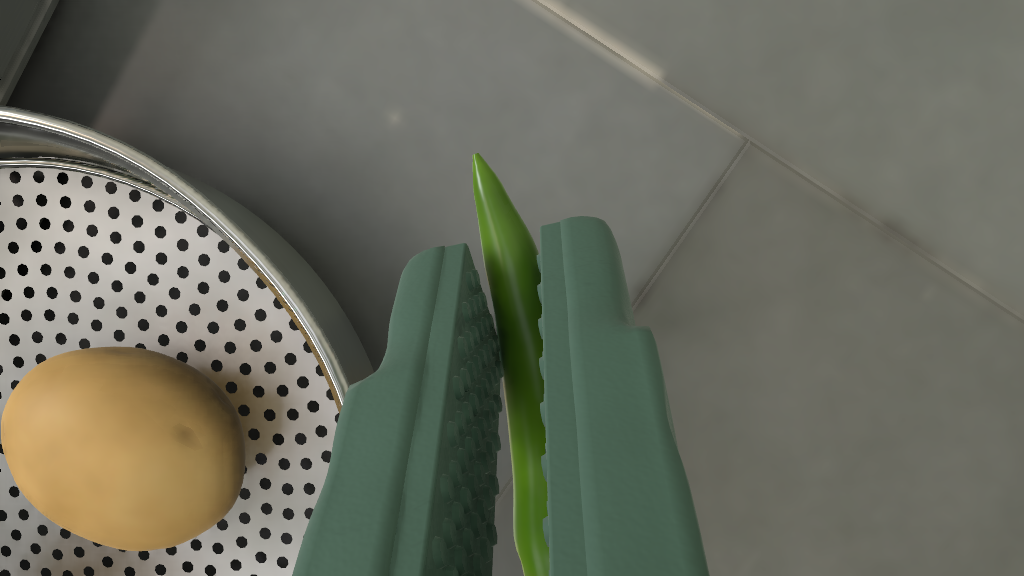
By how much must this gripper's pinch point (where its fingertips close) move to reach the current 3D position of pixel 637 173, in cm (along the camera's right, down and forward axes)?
(3.5, -2.5, 9.0)

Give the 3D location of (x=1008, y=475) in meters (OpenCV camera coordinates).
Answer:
(0.142, 0.054, 0.234)

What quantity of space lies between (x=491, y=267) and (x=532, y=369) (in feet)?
0.06

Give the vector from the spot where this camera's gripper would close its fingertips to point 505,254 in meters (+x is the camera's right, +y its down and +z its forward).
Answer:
(-0.003, 0.003, -0.018)

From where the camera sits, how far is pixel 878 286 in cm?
23.2

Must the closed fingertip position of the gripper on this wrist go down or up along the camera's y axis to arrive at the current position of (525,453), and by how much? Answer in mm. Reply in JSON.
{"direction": "down", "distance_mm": 34}

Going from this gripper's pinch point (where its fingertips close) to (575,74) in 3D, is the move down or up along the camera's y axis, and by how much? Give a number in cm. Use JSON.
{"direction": "up", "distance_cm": 5.3}

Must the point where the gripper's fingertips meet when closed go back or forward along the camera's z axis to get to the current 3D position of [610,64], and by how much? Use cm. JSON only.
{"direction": "forward", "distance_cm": 8.8}

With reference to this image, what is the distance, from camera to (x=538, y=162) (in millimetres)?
240

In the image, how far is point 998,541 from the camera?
0.777 ft

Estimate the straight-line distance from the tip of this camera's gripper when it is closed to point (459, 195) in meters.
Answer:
0.10

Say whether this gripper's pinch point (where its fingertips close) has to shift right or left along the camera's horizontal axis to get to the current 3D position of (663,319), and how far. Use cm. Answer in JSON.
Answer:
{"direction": "right", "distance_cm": 4.3}

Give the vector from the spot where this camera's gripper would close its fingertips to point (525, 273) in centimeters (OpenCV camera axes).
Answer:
(0.1, 0.6, -1.8)

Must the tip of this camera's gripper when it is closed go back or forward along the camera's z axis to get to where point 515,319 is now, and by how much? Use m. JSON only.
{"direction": "back", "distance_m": 0.018}

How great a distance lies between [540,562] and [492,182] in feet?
0.20

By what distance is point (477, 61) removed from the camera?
23.8cm

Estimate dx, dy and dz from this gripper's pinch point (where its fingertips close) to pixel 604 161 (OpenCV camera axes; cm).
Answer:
(2.5, -2.8, 9.1)

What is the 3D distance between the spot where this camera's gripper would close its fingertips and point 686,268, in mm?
105

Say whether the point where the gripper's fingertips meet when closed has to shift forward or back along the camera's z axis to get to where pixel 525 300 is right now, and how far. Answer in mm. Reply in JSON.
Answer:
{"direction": "back", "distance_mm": 18}
